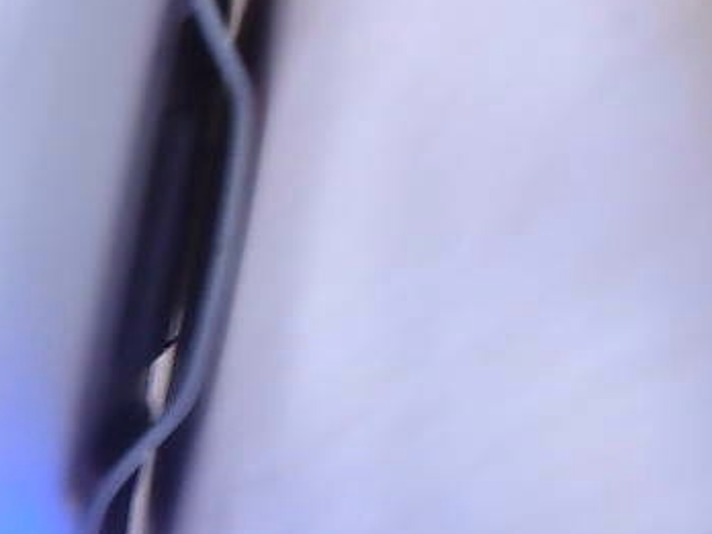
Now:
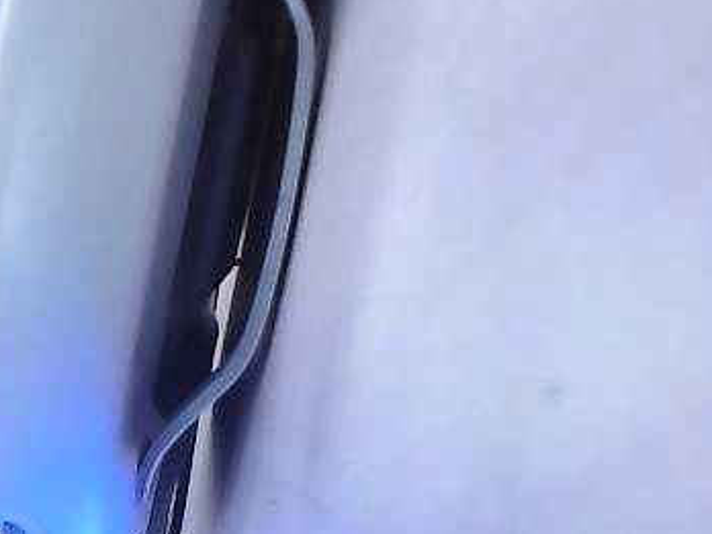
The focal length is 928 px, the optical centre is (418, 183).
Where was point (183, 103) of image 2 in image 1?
[130, 160]
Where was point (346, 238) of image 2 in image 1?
[287, 252]
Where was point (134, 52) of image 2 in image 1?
[85, 112]
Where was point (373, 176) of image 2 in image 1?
[310, 189]
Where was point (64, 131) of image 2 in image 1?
[18, 186]
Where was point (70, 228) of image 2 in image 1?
[22, 276]
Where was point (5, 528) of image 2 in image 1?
out of view
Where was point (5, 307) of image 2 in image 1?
out of view
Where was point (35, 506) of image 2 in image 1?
out of view
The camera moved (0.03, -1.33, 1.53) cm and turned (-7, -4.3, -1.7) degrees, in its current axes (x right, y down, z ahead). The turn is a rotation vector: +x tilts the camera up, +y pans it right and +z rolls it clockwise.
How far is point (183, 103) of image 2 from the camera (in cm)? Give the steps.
Match in image 1: (130, 160)
Lens distortion: small
Corrected for the turn = (130, 160) rotated by (7, 4.3, 1.7) degrees = (205, 40)
Shift in y = 40 - 103 = -63 px
Pixels from centre = 40 - 183 = -143 px
Depth = (focal length * move down - pixels from centre * move ahead) / shift = (928 * (-1.33) - (-143) * 1.53) / (-63) = (-1234.24 - (-218.79)) / (-63) = -1015.45 / (-63) = 16.1 cm
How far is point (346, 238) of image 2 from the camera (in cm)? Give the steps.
Match in image 1: (287, 252)
Lens distortion: small
Corrected for the turn = (287, 252) rotated by (7, 4.3, 1.7) degrees = (357, 135)
Shift in y = 135 - 238 = -103 px
Pixels from centre = 135 - 183 = -48 px
Depth = (focal length * move down - pixels from centre * move ahead) / shift = (928 * (-1.33) - (-48) * 1.53) / (-103) = (-1234.24 - (-73.44)) / (-103) = -1160.8 / (-103) = 11.3 cm
